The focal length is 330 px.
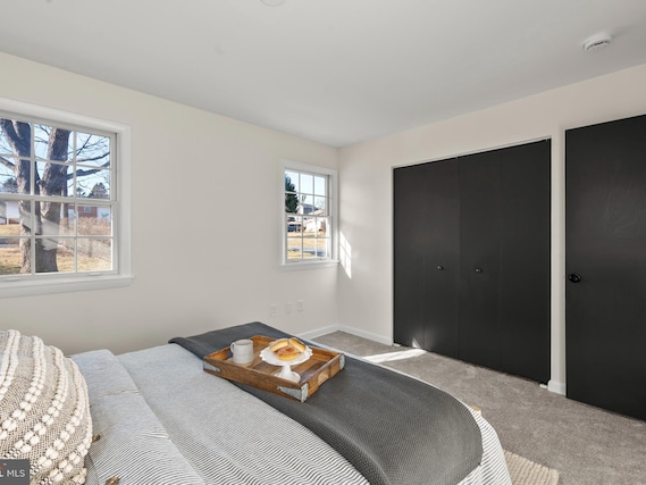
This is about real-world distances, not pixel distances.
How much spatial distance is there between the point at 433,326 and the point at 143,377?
2871 mm

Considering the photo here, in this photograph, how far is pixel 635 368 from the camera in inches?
92.5

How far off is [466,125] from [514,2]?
5.24ft

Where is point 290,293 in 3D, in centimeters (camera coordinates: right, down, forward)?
(-39, 60, 388)

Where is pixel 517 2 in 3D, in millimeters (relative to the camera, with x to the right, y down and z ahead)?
(1000, -1236, 1732)

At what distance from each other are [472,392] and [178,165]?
3158 millimetres

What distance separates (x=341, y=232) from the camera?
14.5ft

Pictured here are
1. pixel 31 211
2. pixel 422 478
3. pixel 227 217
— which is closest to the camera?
pixel 422 478

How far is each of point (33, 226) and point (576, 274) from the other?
4070 mm

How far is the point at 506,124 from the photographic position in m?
3.01

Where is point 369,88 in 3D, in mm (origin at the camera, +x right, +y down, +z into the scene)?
(371, -1240, 2663)

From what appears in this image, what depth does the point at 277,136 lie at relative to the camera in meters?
3.73

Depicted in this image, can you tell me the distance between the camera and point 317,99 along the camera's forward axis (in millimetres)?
2873

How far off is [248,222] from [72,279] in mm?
1587

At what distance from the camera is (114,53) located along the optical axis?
2.13m

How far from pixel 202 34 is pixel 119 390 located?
1952 millimetres

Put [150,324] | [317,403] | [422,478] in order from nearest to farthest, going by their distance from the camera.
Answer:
[422,478]
[317,403]
[150,324]

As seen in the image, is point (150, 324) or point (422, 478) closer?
point (422, 478)

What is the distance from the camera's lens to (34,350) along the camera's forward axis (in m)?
1.10

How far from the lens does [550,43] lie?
6.88 feet

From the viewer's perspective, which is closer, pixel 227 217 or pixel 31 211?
pixel 31 211

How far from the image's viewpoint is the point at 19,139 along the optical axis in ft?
7.47

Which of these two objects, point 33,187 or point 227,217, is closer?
point 33,187
